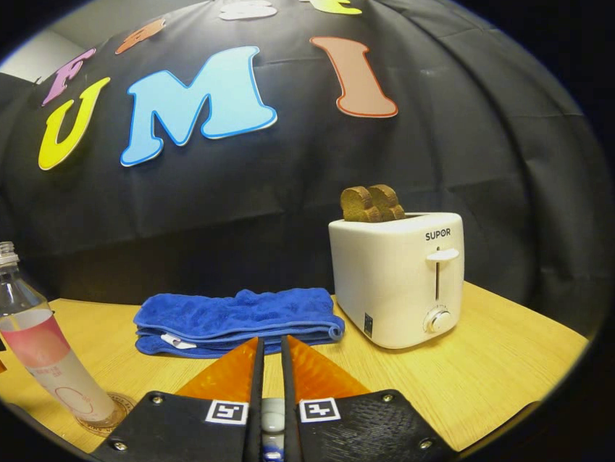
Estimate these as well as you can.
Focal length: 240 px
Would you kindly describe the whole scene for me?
A light wooden table stands in front of a black fabric backdrop decorated with large colourful letters. On the table are a clear bottle with a pink and white label, a folded blue towel and a white toaster with two slices of bread sticking out. A gripper with orange fingers reaches in from the bottom of the view.
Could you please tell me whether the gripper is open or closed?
The gripper looks nearly closed, with only a narrow gap between its fingers.
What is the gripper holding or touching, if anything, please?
Nothing that I can see.
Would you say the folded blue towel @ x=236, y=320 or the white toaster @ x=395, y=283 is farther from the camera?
folded blue towel
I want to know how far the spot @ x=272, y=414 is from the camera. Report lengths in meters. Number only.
0.064
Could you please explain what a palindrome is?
A palindrome is a word or phrase that reads the same forwards and backwards, such as "level".
